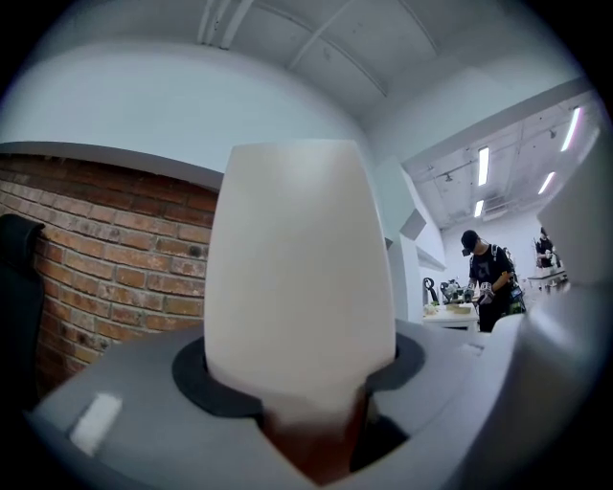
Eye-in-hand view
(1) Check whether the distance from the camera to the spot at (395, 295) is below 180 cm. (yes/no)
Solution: Yes.
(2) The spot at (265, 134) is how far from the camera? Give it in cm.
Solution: Approx. 51.1 cm.
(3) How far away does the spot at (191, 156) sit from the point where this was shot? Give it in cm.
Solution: Approx. 32.4 cm.
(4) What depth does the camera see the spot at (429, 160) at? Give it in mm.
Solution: Approx. 986 mm.
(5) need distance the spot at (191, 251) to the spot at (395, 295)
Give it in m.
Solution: Approx. 1.178 m.
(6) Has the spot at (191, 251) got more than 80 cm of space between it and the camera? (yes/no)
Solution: No.
